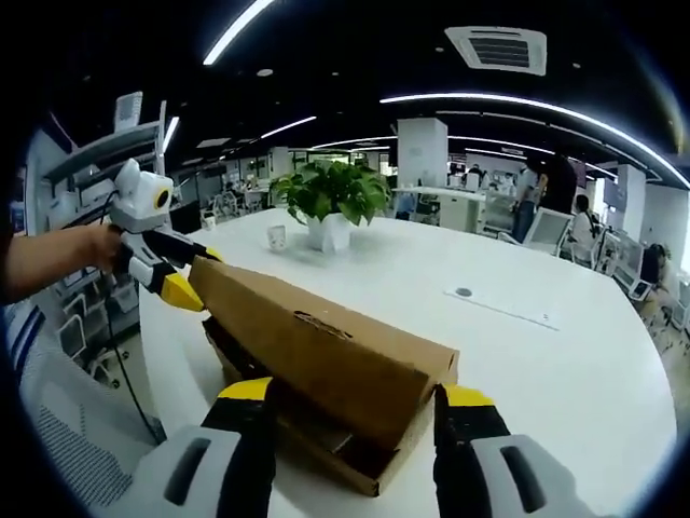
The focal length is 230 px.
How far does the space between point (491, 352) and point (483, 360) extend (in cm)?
2.8

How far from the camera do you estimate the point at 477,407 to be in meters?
0.07

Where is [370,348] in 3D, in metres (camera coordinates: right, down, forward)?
(0.007, 0.031, 0.097)

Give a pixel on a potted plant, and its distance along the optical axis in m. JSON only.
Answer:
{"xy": [329, 200], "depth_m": 0.606}

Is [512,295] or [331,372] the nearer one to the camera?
[331,372]

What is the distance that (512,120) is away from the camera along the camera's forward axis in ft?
11.09

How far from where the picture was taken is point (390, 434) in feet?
0.26

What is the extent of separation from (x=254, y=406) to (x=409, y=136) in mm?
6050

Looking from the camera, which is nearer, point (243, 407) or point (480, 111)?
point (243, 407)

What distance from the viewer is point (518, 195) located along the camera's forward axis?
7.033 ft

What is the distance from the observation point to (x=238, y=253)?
0.79 meters

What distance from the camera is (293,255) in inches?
28.89

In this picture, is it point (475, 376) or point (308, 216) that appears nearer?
point (475, 376)

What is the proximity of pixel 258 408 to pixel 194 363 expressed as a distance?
0.34 meters

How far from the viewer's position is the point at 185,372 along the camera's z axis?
274 mm

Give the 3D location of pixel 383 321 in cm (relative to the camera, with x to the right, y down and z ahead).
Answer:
(5.1, 8.0, 41.0)

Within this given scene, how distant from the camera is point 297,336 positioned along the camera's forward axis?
0.12 meters

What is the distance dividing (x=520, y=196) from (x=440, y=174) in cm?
321.7
